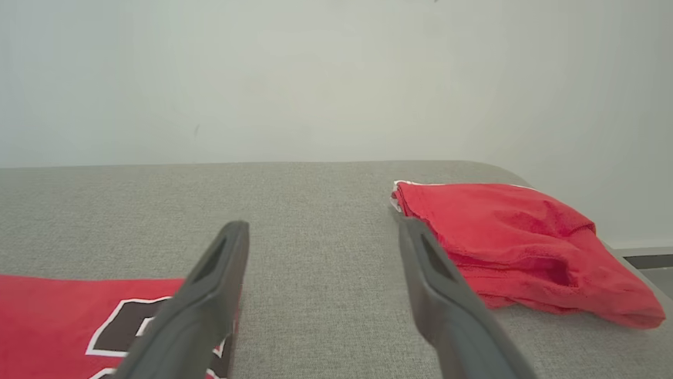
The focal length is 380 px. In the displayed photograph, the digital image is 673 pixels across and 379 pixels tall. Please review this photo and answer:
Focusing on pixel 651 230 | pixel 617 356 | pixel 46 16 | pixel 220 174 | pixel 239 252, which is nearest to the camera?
pixel 239 252

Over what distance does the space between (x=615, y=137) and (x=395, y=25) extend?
482mm

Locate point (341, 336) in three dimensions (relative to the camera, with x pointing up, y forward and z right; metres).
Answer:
(-0.092, 0.231, 0.003)

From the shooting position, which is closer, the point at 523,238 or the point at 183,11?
the point at 523,238

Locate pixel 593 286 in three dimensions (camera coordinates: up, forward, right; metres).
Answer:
(-0.060, 0.229, 0.161)

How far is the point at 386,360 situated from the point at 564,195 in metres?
0.697

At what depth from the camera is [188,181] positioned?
0.421 m

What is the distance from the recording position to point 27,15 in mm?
549

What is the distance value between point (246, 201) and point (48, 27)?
45.4cm

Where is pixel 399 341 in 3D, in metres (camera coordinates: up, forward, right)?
(-0.095, 0.230, 0.039)

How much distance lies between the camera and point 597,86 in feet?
2.215

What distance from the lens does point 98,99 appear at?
0.604 m

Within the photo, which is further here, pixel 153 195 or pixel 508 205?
pixel 153 195

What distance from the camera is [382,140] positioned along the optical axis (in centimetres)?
67.7

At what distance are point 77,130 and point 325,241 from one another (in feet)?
1.742

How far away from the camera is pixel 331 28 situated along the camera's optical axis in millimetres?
599

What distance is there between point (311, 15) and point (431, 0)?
184mm

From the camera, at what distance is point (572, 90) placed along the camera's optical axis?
67.4 cm

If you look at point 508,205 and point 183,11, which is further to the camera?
point 183,11

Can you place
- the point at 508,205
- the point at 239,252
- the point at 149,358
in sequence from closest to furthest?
the point at 149,358 < the point at 239,252 < the point at 508,205

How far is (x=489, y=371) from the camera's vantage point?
0.063 m

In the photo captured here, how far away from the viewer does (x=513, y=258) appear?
0.802 feet

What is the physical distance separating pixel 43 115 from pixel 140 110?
0.505 ft
